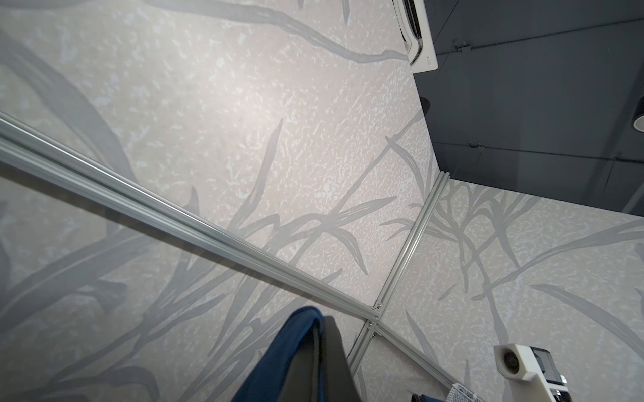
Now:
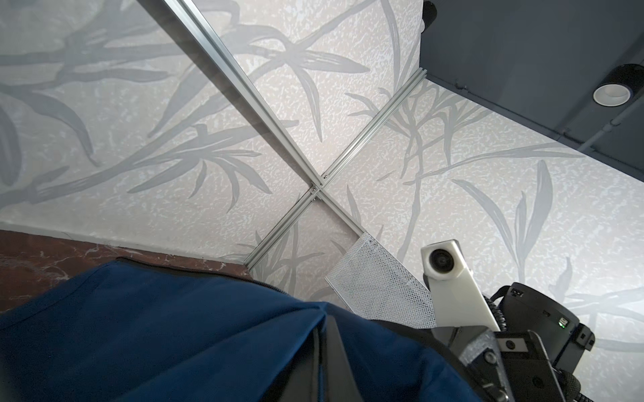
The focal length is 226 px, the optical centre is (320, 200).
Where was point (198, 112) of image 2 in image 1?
[251, 311]
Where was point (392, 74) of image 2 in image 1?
[418, 188]
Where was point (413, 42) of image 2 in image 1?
[428, 157]
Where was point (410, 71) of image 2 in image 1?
[433, 178]
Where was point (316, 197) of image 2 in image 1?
[375, 333]
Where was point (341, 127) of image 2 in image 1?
[382, 253]
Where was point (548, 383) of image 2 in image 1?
moved
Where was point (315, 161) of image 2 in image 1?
[365, 294]
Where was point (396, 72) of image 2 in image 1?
[421, 185]
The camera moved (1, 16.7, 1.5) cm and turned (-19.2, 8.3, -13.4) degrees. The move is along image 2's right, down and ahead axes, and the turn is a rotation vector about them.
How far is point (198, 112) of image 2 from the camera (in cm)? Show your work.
Match in image 1: (251, 311)
Lens distortion: small, but non-square pixels can throw off triangulation
Depth ≈ 43.6 cm
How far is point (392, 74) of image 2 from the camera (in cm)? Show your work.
Match in image 1: (418, 188)
Lens distortion: small, but non-square pixels can throw off triangulation
Depth ≈ 77.1 cm
